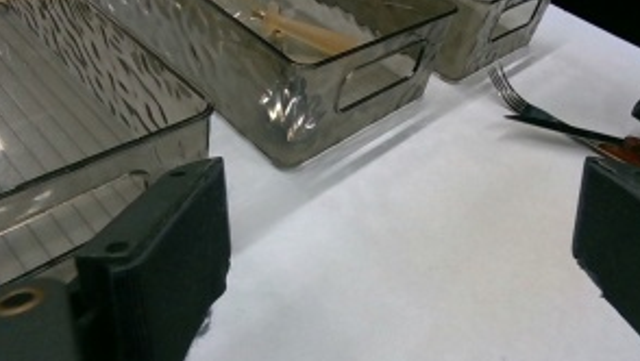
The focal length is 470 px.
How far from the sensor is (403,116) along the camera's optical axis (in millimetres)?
345

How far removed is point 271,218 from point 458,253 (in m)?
0.107

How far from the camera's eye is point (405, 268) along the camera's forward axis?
25.3 cm

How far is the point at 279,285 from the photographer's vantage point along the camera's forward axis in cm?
23.6

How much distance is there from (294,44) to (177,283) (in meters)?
0.336

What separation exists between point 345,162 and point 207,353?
5.56 inches

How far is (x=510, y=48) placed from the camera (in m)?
0.431

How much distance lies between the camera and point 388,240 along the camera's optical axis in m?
0.264

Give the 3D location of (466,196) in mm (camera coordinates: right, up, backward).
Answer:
(95, -10, -297)

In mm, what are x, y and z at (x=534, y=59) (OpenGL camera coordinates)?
(214, 120, -445)

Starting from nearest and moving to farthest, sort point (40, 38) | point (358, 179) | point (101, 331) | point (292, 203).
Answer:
point (101, 331)
point (292, 203)
point (358, 179)
point (40, 38)

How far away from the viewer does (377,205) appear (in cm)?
28.1

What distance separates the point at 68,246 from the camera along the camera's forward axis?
0.761ft

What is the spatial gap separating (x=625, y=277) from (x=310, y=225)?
193 millimetres

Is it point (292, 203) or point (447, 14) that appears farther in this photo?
point (447, 14)

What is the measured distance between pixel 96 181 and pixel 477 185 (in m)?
0.224

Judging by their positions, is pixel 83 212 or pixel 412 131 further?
pixel 412 131

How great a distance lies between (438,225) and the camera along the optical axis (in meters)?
0.277

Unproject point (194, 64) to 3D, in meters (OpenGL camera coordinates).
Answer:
(-0.079, 0.075, -0.305)

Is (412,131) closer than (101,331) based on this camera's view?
No

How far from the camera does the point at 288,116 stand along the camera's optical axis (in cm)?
25.9

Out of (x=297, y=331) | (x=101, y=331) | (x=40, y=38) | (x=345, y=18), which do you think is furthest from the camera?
(x=345, y=18)

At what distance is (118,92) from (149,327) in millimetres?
231
